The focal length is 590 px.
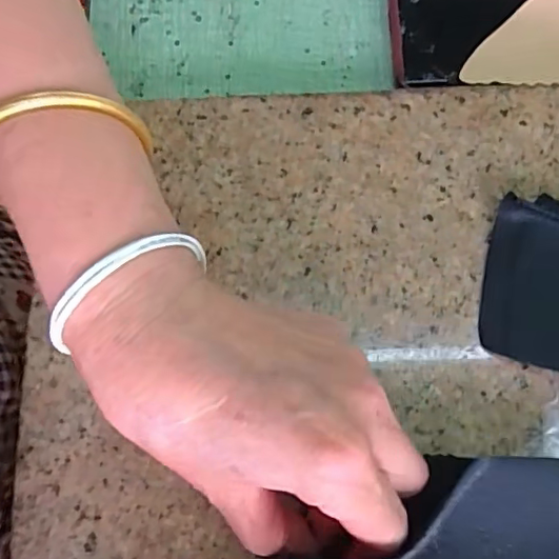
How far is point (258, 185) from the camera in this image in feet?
0.869

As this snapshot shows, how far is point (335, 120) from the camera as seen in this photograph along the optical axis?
0.269 metres

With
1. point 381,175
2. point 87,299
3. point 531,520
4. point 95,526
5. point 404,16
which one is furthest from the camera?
point 404,16

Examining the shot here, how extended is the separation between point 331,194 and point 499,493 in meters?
0.139

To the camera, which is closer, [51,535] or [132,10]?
[51,535]

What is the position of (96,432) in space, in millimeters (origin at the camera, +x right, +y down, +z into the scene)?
(-73, 61, 244)

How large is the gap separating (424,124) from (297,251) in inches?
3.24

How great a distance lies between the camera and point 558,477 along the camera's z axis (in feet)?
0.677

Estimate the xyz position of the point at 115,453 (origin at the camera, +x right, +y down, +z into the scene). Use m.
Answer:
(-0.065, 0.069, 0.242)

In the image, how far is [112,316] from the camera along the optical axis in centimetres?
17.1

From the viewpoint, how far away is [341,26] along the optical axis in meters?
0.308

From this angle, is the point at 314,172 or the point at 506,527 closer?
the point at 506,527

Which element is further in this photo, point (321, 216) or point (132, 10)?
point (132, 10)

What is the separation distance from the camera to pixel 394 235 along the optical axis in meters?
0.253

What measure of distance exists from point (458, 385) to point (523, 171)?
100mm

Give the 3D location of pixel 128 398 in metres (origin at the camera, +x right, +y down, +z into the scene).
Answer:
(-0.041, 0.033, 0.168)

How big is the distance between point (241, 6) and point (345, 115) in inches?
3.77

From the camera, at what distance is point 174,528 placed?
23.2 cm

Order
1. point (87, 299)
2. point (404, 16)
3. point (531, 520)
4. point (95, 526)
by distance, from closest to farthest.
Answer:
point (87, 299) → point (531, 520) → point (95, 526) → point (404, 16)

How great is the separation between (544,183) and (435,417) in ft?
0.375

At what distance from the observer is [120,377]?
0.169m

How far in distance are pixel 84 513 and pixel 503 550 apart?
0.160 m

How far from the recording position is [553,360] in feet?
0.726
